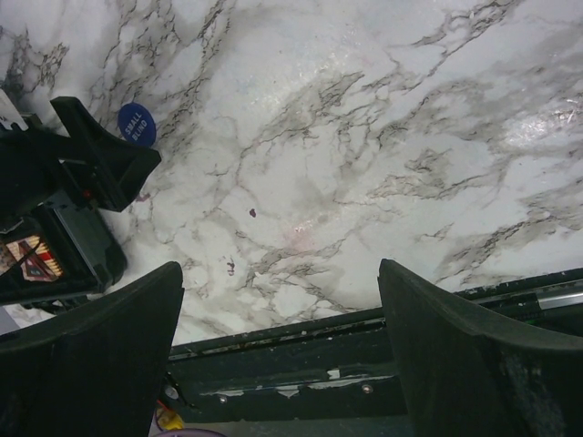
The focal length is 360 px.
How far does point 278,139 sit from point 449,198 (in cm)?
15.5

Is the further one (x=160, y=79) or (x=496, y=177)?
(x=160, y=79)

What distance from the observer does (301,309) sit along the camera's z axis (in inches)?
15.84

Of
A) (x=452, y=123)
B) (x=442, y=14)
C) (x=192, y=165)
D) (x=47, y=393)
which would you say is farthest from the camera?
(x=192, y=165)

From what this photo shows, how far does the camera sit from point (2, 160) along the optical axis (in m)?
0.26

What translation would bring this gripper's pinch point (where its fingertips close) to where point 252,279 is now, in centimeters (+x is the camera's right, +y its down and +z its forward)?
(-4.2, 4.8, 26.2)

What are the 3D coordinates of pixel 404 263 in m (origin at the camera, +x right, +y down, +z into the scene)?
(0.102, 0.039, 0.330)

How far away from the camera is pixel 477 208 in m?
0.28

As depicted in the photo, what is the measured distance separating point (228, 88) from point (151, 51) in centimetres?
8.5

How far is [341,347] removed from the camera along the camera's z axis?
1.334 feet

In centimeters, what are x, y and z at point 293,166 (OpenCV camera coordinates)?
(-0.1, -5.0, 32.9)

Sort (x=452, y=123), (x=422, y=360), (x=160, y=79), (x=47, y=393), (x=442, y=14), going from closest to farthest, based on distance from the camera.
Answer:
(x=47, y=393), (x=422, y=360), (x=442, y=14), (x=452, y=123), (x=160, y=79)

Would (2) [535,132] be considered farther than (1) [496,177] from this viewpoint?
No

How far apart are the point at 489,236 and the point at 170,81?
0.32 meters

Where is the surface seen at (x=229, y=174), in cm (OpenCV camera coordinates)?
(-6.6, -4.7, 36.0)

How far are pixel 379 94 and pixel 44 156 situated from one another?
0.27 metres

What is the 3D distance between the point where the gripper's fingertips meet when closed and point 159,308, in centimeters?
5.0

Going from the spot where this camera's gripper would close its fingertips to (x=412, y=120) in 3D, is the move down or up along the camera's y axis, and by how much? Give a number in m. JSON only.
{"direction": "up", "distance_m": 0.097}

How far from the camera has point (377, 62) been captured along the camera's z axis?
26.6 centimetres

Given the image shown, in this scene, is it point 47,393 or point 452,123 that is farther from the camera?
point 452,123

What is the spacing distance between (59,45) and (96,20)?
6.3 cm

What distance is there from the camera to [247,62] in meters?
0.30

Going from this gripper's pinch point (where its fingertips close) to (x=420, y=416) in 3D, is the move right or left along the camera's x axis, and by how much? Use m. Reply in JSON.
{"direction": "right", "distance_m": 0.042}

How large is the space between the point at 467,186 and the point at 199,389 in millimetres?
491

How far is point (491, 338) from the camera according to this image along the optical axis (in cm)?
6.5

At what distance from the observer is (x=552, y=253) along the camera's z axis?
0.28 m

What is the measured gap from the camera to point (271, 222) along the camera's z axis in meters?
0.37
